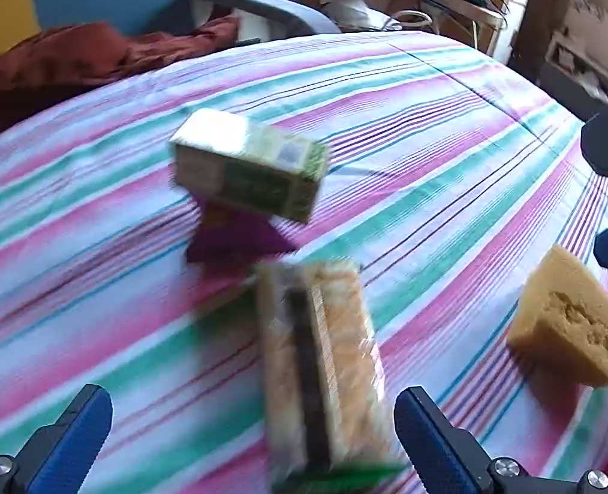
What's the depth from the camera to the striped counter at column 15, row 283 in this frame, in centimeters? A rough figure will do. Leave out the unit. 16
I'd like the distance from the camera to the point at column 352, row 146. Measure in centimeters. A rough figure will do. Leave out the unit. 28
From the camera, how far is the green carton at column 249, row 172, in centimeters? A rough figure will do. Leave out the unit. 16
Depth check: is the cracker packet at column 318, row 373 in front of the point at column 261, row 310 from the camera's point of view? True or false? true
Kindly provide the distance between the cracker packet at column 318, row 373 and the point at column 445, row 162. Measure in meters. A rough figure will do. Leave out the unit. 0.22
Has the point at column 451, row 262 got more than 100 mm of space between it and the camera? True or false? true
